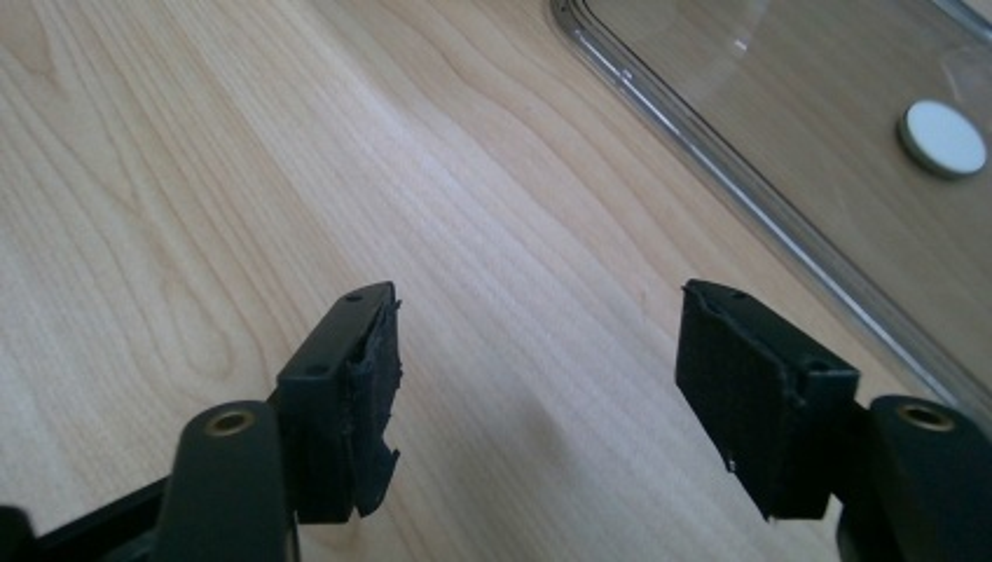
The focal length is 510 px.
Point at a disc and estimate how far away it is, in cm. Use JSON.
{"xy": [944, 139], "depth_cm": 20.8}
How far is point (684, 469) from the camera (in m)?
0.137
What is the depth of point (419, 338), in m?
0.137
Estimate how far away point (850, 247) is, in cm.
18.0
